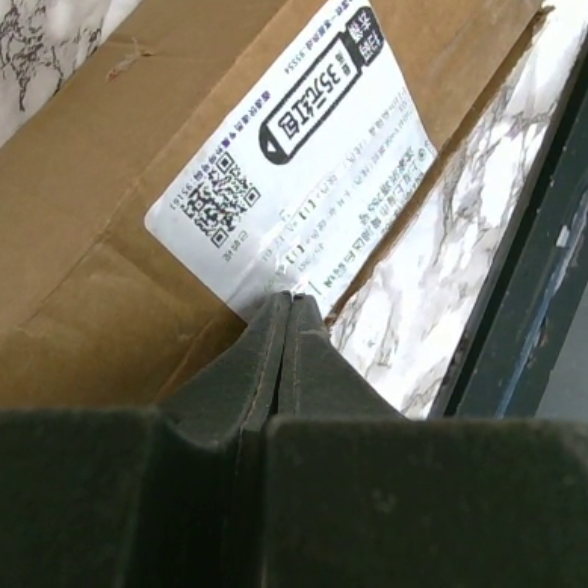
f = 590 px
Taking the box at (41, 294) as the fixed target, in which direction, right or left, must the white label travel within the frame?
left
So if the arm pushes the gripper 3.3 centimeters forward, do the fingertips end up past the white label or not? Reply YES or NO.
YES
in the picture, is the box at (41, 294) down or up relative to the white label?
down
